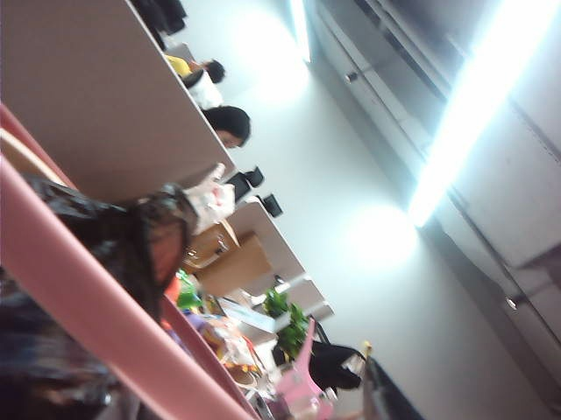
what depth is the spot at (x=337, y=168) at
18.3 feet
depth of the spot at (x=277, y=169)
18.4 feet
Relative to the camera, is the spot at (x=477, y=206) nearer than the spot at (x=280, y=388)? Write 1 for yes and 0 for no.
0
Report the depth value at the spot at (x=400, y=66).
16.3 feet
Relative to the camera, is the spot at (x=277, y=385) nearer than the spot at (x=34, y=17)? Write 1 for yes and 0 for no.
0
